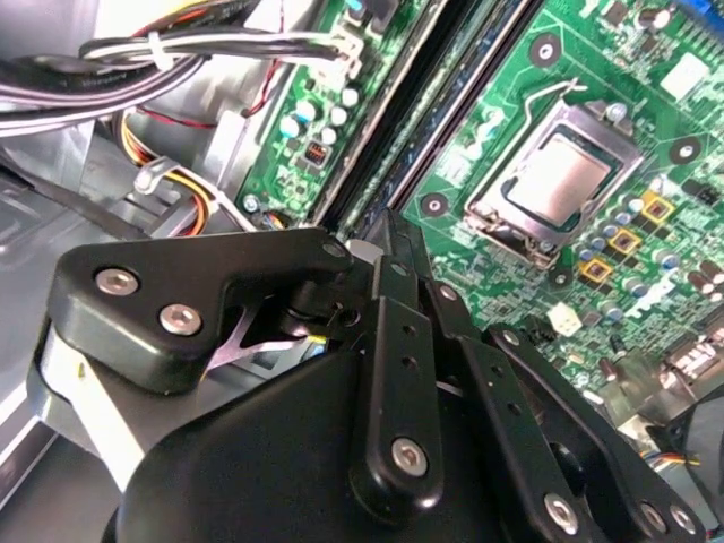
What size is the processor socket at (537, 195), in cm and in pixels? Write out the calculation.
Actual size ≈ 6.7 cm
Opposite edges: (496, 242), (604, 119)
Apparent size = √((604 − 496)² + (242 − 119)²) = 164 px
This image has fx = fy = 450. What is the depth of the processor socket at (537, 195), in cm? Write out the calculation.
Distance = focal length × actual size ÷ apparent size = 450 × 6.7 ÷ 164 = 18.4 cm
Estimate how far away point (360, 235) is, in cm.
21.4
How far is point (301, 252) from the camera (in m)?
0.112
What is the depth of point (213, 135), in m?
0.210
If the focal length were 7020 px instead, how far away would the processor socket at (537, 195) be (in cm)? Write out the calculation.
Distance = focal length × actual size ÷ apparent size = 7020 × 6.7 ÷ 164 = 286.8 cm
